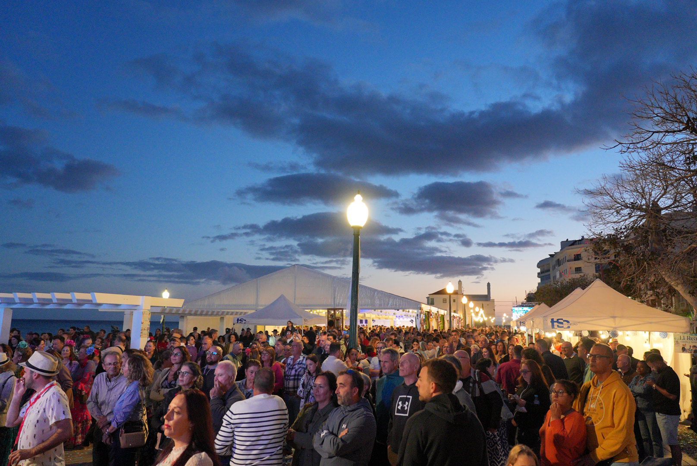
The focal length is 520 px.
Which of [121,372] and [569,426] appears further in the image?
[121,372]

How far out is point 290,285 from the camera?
2758cm

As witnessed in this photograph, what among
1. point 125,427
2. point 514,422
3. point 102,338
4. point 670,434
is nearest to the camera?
point 125,427

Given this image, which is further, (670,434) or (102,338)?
(102,338)

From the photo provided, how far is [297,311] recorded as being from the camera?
19.3 m

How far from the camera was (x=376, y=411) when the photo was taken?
6316 mm

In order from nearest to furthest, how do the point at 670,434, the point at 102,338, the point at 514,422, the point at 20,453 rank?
the point at 20,453 → the point at 514,422 → the point at 670,434 → the point at 102,338

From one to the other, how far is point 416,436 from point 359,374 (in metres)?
1.53

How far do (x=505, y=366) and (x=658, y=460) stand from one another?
6445mm

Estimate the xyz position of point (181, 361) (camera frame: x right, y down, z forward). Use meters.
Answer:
(-2.31, 1.78, 7.24)

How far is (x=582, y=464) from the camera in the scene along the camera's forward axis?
15.2ft

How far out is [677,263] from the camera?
14.5m

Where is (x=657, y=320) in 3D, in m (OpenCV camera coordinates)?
(7.39, 2.10, 12.53)

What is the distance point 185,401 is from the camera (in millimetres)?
3186

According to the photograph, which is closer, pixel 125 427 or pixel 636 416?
pixel 125 427

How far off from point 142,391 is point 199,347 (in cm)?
910

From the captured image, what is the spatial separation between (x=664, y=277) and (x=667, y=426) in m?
7.96

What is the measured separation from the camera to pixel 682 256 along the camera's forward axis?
1425 centimetres

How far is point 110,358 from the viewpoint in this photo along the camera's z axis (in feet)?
20.2

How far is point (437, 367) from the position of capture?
3.69m

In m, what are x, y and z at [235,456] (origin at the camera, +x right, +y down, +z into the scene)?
(-0.95, 1.87, 4.39)

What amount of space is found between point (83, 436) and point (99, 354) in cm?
237

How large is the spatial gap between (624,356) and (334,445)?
7.11m
